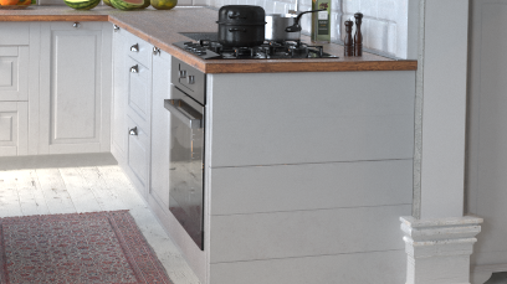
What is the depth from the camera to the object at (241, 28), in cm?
398.7
